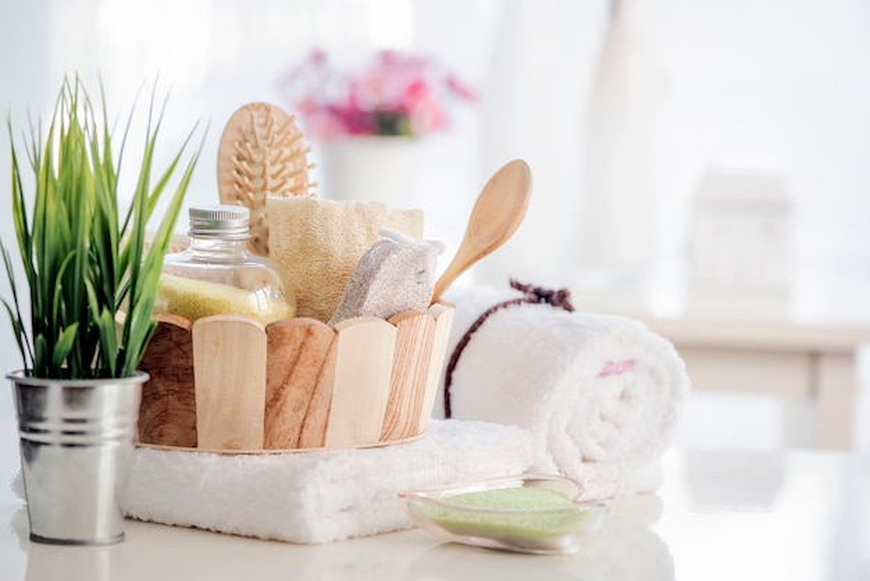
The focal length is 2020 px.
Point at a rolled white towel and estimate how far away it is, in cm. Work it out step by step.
Position in the image: (569, 387)
Edge pixels: (455, 325), (669, 442)
Size in pixels = √((669 − 455)² + (442 − 325)²) = 244 px
Physical size ≈ 17.7 cm
Depth = focal length × physical size ÷ size in pixels = 2020 × 17.7 ÷ 244 = 146.5 cm
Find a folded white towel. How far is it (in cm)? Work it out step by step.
Position in the image: (316, 484)
Edge pixels: (124, 506), (530, 459)
Size in pixels = √((530 − 124)² + (506 − 459)²) = 409 px
Physical size ≈ 26.3 cm
Depth = focal length × physical size ÷ size in pixels = 2020 × 26.3 ÷ 409 = 129.9 cm
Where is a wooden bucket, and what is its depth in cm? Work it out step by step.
Position in the image: (292, 382)
Edge pixels: (142, 394), (439, 371)
Size in pixels = √((439 − 142)² + (394 − 371)²) = 298 px
Physical size ≈ 19.3 cm
Depth = focal length × physical size ÷ size in pixels = 2020 × 19.3 ÷ 298 = 130.8 cm
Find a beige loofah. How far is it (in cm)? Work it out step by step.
Position in the image: (327, 245)
Edge pixels: (278, 273), (421, 210)
Size in pixels = √((421 − 278)² + (273 − 210)²) = 156 px
Physical size ≈ 10.8 cm
Depth = focal length × physical size ÷ size in pixels = 2020 × 10.8 ÷ 156 = 139.8 cm
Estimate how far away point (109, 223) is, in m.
1.223
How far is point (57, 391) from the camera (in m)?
1.213
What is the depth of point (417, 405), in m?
1.373
